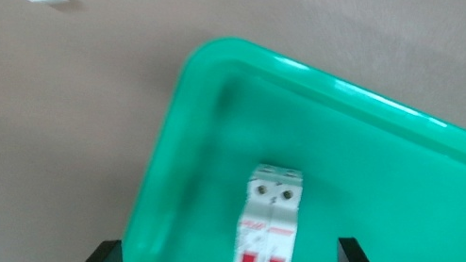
From the wrist camera view, how far is the circuit breaker seen at (267, 225) from the fingertips (m)? Digits only.
0.067
